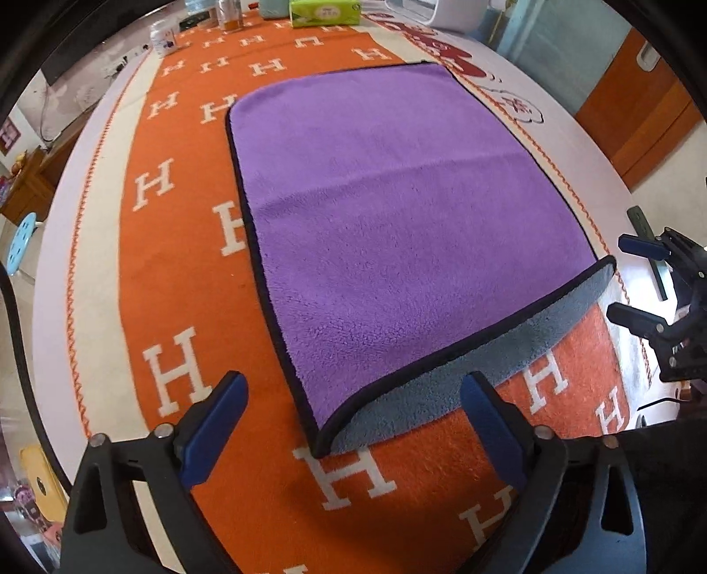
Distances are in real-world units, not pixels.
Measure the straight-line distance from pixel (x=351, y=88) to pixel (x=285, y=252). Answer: roughly 20.8 centimeters
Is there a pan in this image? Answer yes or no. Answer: No.
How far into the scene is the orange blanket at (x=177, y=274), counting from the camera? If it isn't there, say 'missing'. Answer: That's 16.0 centimeters.
